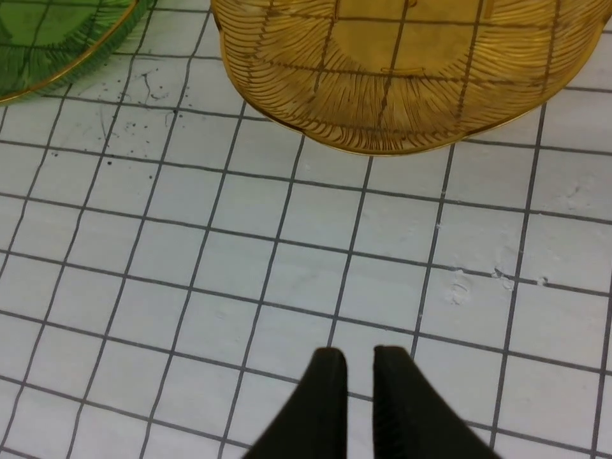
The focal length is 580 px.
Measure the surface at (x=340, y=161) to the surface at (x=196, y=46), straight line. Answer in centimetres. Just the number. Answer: 14.7
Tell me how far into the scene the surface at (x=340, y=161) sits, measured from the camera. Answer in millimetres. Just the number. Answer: 367
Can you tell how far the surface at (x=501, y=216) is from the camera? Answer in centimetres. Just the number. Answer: 32.7
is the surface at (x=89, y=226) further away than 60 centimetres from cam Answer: No.
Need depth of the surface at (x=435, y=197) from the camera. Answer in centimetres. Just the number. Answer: 34.2
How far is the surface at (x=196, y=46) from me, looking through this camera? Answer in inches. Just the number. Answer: 16.8
